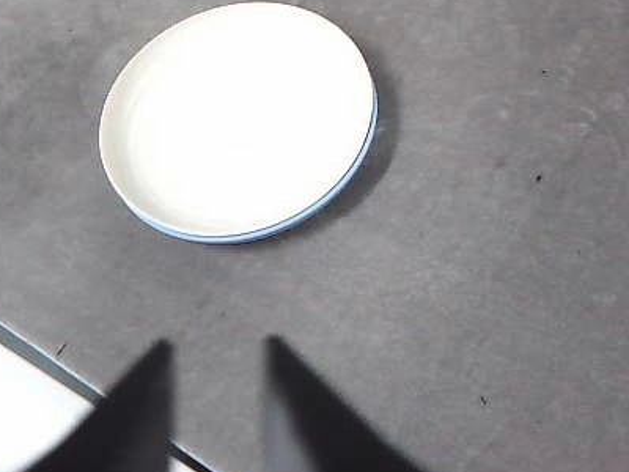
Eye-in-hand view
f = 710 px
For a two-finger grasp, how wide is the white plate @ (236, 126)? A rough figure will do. ~20 cm
